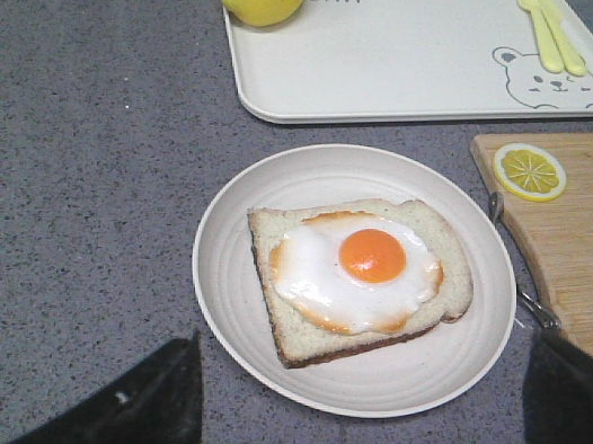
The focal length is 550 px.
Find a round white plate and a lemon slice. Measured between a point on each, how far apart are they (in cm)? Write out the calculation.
Round white plate: pixel (412, 376), depth ≈ 32.0 cm
Lemon slice: pixel (527, 170), depth ≈ 42.9 cm
Offset in the image plane ≈ 16.6 cm
Depth offset = 42.9 - 32.0 = 10.9 cm
Distance = sqrt(offset in the image plane^2 + depth offset^2) = sqrt(16.6^2 + 10.9^2) = 19.9 cm
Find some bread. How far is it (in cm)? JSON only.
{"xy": [304, 345], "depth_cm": 30.6}
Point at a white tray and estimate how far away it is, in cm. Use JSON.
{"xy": [354, 59], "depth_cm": 50.1}
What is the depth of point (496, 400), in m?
0.326
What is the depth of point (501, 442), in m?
0.311
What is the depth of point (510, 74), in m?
0.532
